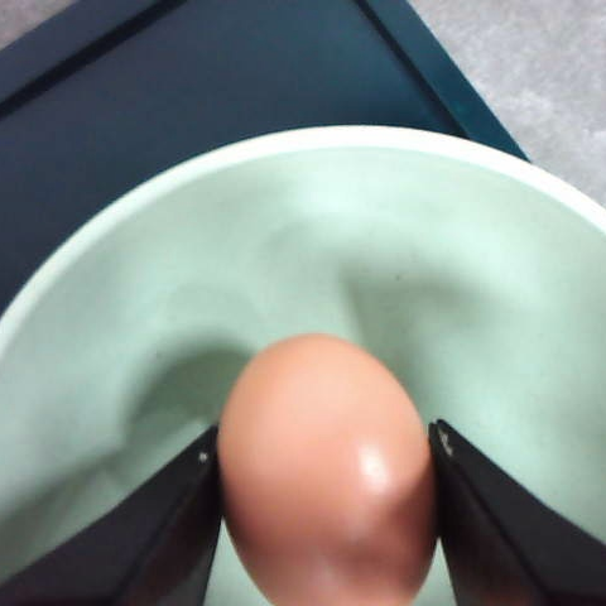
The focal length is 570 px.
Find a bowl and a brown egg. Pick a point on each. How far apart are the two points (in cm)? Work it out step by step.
Bowl: at (533, 327), depth: about 13.1 cm
Brown egg: at (325, 451), depth: about 9.9 cm
Gap in the image plane: about 5.1 cm
Depth gap = 13.1 - 9.9 = 3.2 cm
Distance = sqrt(gap in the image plane^2 + depth gap^2) = sqrt(5.1^2 + 3.2^2) = 6.0 cm
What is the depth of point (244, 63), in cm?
15.7
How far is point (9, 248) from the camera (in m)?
0.147
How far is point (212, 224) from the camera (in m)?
0.115
